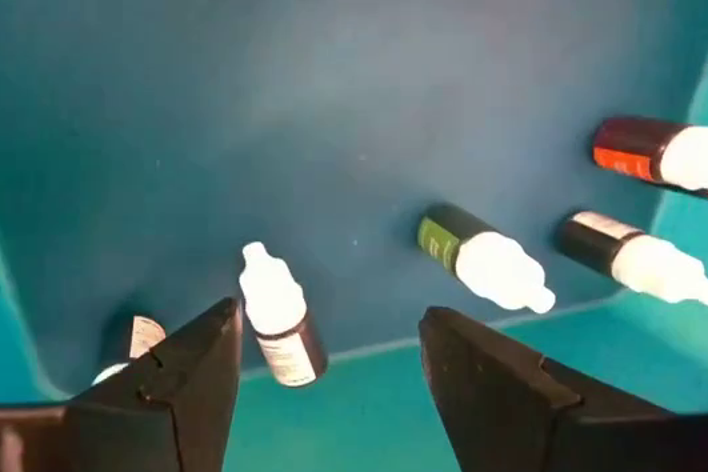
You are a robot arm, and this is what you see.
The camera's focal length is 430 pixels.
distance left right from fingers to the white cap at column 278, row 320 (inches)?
0.6 in to the left.
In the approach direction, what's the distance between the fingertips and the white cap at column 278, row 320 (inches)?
~0.4 in.
